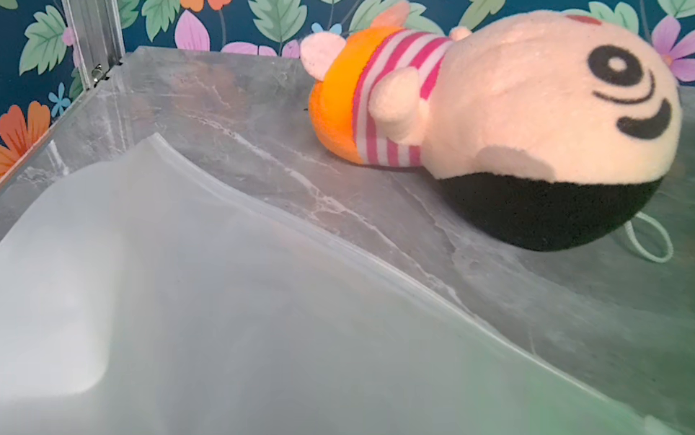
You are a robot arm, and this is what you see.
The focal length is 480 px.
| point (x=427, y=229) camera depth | 11in |
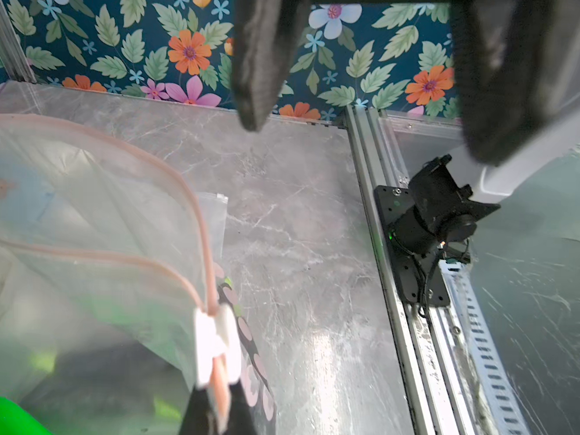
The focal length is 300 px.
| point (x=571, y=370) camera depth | 20in |
